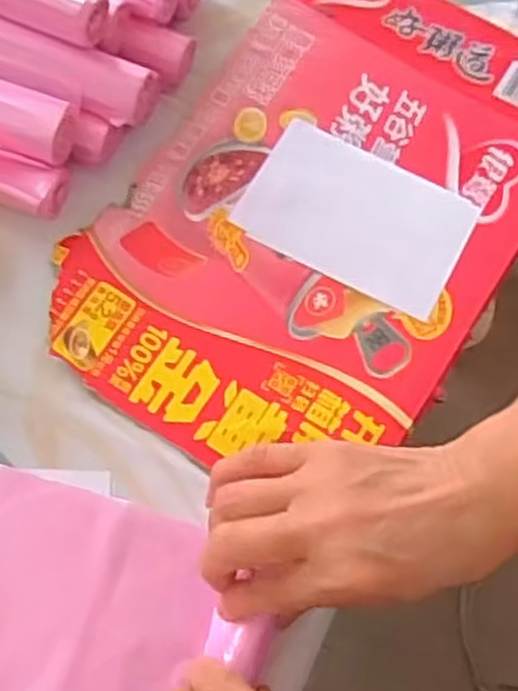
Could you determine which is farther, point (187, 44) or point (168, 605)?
point (187, 44)

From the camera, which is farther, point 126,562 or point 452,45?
point 452,45

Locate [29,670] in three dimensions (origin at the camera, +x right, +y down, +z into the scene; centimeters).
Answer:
(-10.9, 15.5, 35.4)

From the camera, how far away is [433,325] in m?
0.442

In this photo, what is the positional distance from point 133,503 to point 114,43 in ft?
0.841

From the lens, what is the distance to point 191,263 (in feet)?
1.443

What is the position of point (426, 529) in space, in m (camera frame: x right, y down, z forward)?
(0.065, 0.074, 0.320)

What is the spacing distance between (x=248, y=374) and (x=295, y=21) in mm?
222

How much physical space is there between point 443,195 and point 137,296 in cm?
18.2

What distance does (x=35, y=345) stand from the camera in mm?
411

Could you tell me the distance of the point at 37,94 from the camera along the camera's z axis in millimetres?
425

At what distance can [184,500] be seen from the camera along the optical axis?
394 millimetres

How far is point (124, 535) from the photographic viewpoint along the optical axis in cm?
38.5

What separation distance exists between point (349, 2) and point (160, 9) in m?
0.121

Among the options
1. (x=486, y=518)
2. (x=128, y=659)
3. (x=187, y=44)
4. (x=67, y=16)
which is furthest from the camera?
(x=187, y=44)

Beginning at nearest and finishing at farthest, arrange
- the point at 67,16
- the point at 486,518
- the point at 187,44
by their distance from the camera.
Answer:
1. the point at 486,518
2. the point at 67,16
3. the point at 187,44

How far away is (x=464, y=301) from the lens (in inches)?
17.66

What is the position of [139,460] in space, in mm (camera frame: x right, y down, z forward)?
(-62, 60, 401)

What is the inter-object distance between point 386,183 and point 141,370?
0.177 meters

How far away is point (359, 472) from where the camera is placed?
33.4 cm

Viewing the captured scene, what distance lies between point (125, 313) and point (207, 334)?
4.5cm

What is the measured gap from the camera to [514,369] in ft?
3.112

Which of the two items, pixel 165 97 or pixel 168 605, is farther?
pixel 165 97
